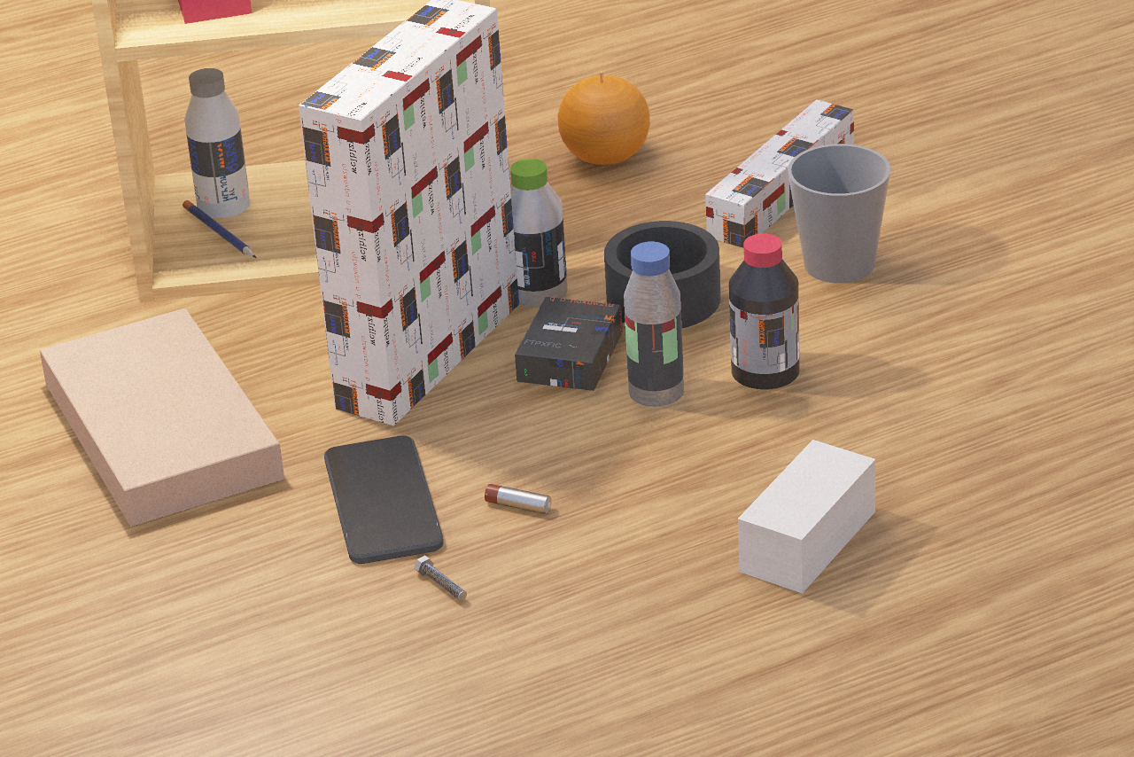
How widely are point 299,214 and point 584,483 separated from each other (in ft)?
1.555

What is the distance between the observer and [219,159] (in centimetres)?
259.4

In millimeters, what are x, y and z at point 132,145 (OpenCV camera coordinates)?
(-362, -194, 2481)

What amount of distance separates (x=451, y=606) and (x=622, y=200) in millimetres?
583

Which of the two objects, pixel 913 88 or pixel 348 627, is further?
pixel 913 88

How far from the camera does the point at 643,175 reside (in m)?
2.673

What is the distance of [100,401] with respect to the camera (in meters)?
2.357

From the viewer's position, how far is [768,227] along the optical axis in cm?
258.5

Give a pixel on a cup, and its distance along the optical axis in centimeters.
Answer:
(839,209), 245.3 centimeters

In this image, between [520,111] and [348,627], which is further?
[520,111]

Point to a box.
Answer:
[569,343]

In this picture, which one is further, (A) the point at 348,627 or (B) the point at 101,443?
(B) the point at 101,443

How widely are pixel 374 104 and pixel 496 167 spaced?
20.5 cm

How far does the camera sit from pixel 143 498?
7.433ft

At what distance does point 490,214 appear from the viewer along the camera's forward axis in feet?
7.946

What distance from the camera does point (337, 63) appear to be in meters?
2.883

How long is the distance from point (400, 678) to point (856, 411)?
18.14 inches

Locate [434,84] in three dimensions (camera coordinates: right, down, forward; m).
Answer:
(-0.102, -0.226, 2.293)

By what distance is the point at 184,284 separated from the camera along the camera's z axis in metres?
2.538
